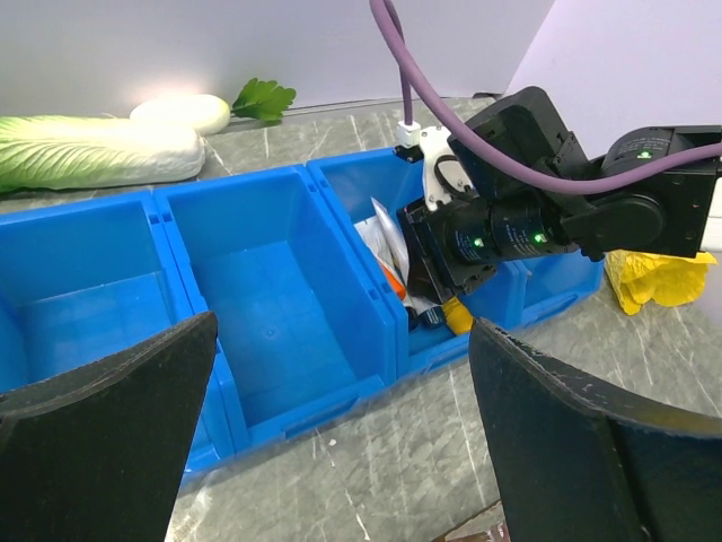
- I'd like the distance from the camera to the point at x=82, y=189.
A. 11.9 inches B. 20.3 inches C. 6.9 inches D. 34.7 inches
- B
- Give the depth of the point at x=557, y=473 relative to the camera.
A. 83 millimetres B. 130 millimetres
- A
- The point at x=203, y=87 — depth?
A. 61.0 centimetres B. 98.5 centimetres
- A
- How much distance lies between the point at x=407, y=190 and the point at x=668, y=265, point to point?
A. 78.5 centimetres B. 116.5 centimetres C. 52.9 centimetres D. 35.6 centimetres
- D
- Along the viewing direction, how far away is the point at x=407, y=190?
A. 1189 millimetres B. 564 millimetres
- B
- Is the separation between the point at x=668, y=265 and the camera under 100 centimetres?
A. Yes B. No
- A
